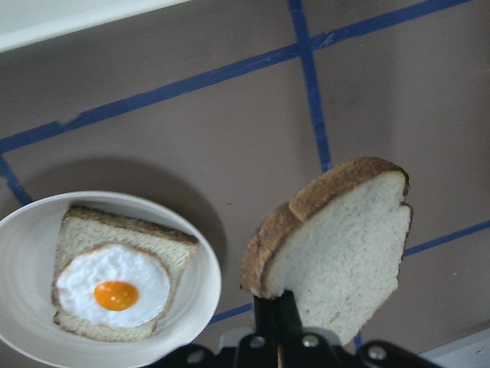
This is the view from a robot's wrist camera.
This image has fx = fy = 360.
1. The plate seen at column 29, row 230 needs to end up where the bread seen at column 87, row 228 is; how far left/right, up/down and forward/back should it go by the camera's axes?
5.0 centimetres to the right, 0.3 centimetres up, 0.6 centimetres back
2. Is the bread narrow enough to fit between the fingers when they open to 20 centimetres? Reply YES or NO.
YES
